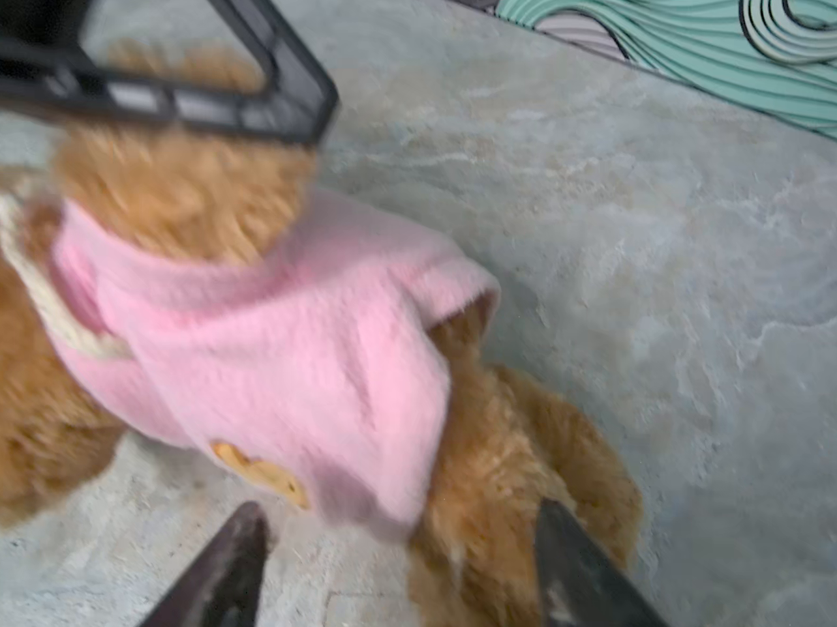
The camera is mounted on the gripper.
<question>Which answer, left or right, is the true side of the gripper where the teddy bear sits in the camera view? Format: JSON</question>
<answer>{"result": "left"}</answer>
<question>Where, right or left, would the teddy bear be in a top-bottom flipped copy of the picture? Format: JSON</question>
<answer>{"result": "left"}</answer>
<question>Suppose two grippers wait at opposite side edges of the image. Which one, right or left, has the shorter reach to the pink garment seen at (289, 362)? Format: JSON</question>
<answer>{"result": "left"}</answer>
